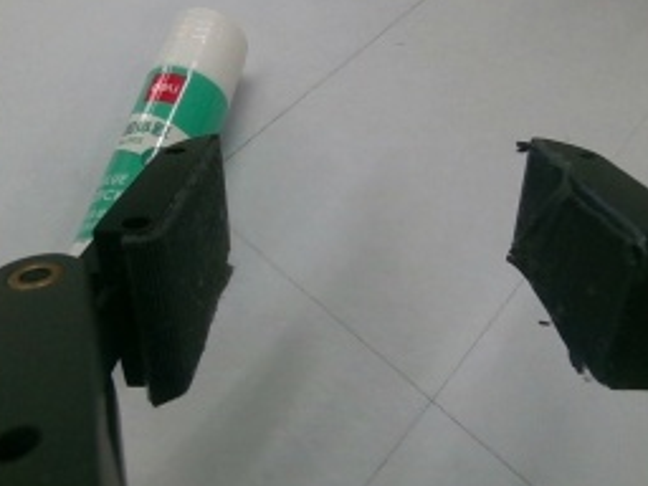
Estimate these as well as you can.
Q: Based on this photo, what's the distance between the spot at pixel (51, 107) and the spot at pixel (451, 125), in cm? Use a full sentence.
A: Measured point to point, the spot at pixel (51, 107) and the spot at pixel (451, 125) are 13.2cm apart.
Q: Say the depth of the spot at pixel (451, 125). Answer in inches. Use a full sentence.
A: From the lens, the spot at pixel (451, 125) is about 7.2in away.
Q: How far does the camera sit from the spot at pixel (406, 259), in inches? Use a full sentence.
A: The camera sees the spot at pixel (406, 259) at a depth of 6.3in.
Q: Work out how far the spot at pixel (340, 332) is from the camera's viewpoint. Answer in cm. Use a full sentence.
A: The spot at pixel (340, 332) appears at a camera distance of 14.9cm.
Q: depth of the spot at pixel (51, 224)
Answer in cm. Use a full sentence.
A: The distance from the camera to the spot at pixel (51, 224) is 16.1cm.
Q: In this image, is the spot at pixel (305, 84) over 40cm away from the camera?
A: No
